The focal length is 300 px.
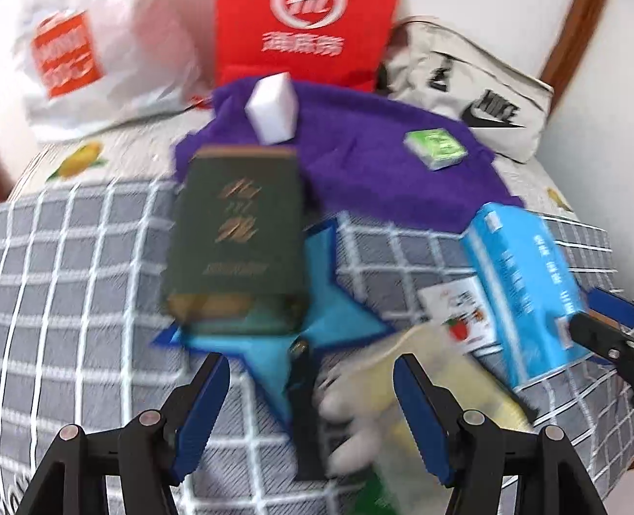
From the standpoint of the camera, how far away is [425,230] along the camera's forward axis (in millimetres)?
272

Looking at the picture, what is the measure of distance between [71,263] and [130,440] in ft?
0.659

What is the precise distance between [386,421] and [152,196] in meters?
0.236

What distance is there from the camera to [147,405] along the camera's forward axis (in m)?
0.142

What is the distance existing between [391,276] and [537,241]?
0.471ft

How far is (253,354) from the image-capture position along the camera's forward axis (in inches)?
7.11

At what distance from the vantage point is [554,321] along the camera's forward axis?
16.9cm

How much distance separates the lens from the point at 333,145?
31.6cm

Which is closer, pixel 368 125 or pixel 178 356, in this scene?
pixel 178 356

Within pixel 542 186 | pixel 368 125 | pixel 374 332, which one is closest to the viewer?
pixel 374 332

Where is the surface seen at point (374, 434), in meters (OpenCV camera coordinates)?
(0.031, 0.094, 0.138)

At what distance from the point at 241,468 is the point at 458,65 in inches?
20.82

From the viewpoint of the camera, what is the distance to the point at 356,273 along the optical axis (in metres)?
0.228

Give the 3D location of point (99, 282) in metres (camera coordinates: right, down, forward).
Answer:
(-0.162, 0.015, 0.179)

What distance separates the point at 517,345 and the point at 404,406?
0.161 metres

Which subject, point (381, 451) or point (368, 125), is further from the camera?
point (368, 125)

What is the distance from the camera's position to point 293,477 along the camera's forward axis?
137 mm

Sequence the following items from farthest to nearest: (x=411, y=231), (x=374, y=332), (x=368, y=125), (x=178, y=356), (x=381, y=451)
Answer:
1. (x=368, y=125)
2. (x=411, y=231)
3. (x=374, y=332)
4. (x=178, y=356)
5. (x=381, y=451)

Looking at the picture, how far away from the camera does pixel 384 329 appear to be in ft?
0.677

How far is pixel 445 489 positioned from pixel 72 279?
0.930 ft

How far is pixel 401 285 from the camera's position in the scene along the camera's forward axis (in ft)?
0.756

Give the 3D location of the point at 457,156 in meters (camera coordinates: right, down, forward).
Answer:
(0.181, -0.132, 0.340)

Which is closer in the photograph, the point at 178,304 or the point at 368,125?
the point at 178,304
